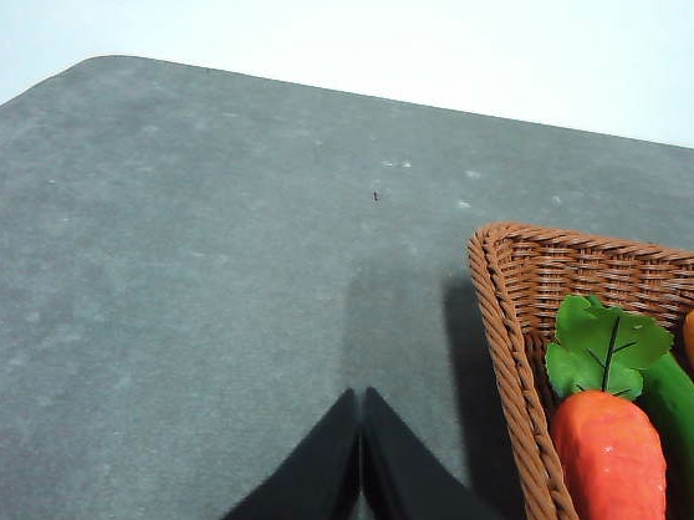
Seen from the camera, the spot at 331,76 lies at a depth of 72 cm.
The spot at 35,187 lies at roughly 42 cm from the camera.
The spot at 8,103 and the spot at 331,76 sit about 36 cm from each other.
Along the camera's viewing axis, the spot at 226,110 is 61 cm out.
